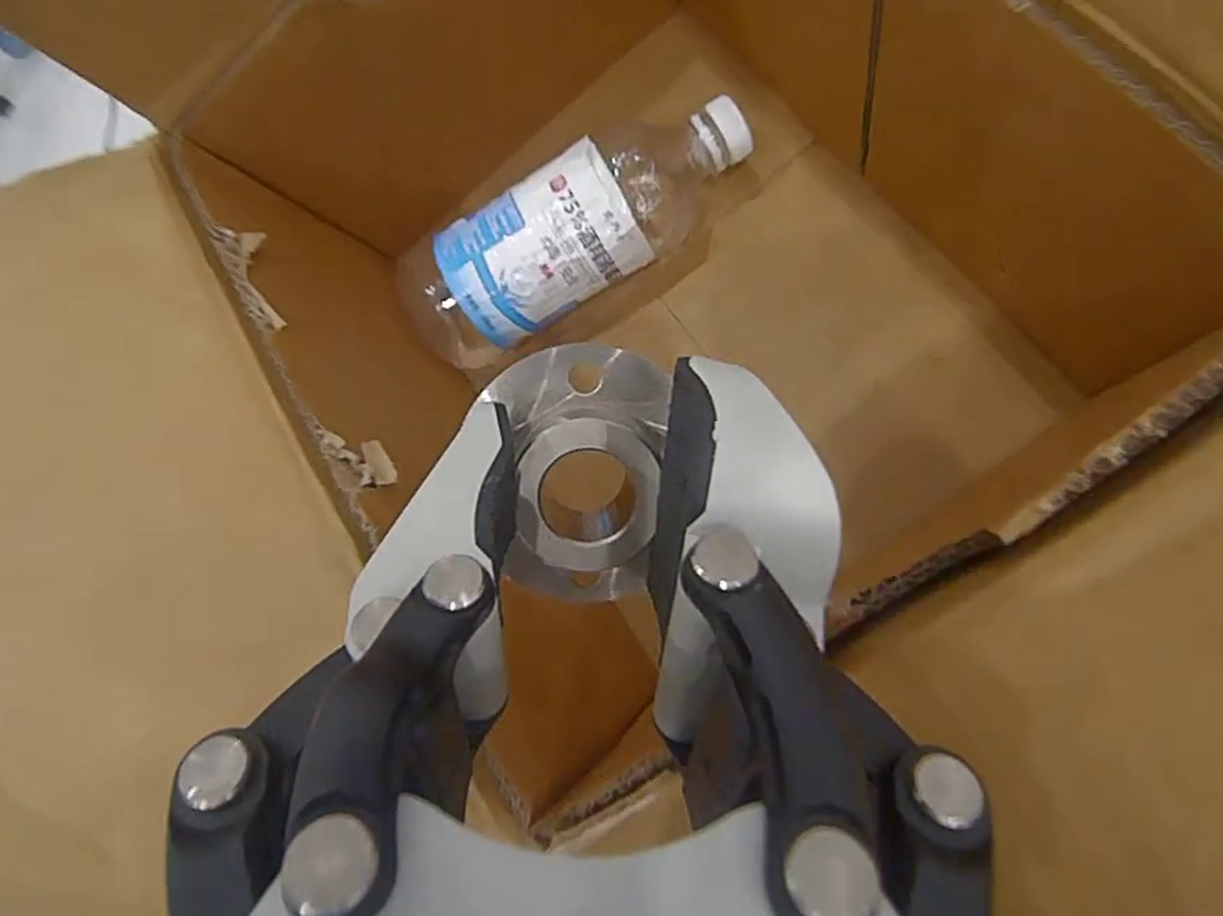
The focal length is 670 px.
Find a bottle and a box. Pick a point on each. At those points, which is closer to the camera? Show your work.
Bottle: pixel (612, 202), depth ~ 29.3 cm
Box: pixel (999, 247), depth ~ 25.4 cm
Depths: 25.4 < 29.3
Closer: box
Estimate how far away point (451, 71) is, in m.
0.31
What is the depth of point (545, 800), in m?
0.18
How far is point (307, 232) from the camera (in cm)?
31.2
